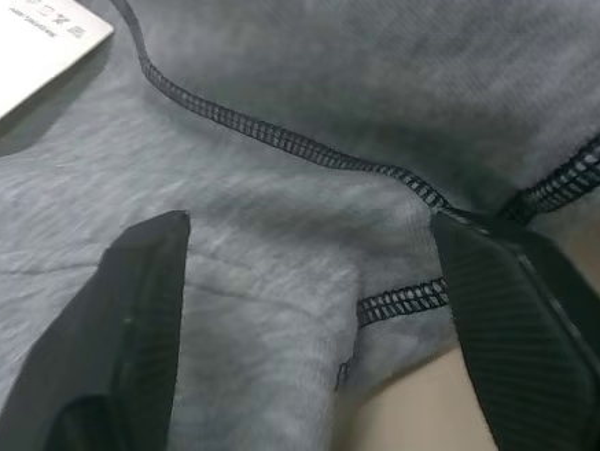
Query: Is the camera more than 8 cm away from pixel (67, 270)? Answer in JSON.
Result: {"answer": true}
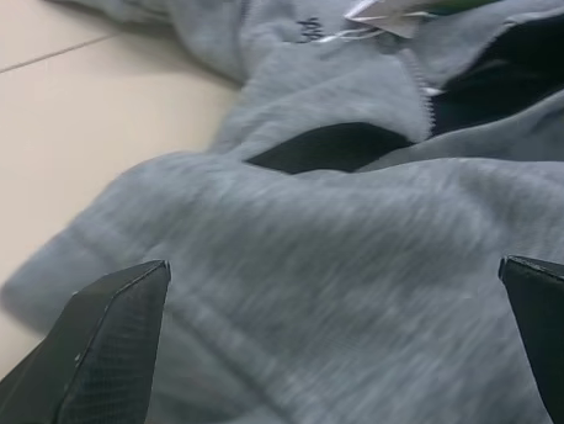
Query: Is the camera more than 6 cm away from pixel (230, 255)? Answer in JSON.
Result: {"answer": true}
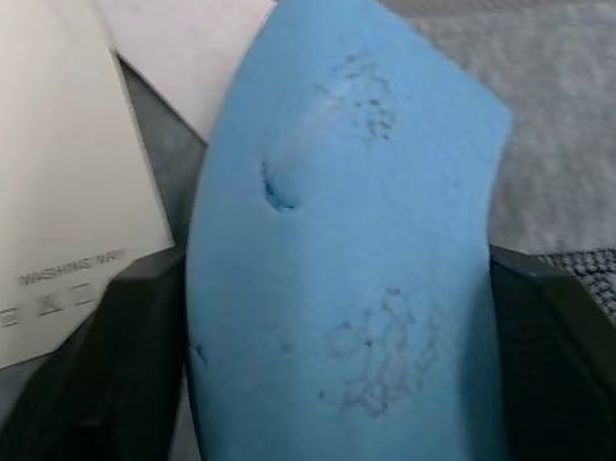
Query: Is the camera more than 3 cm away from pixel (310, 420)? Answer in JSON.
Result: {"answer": true}
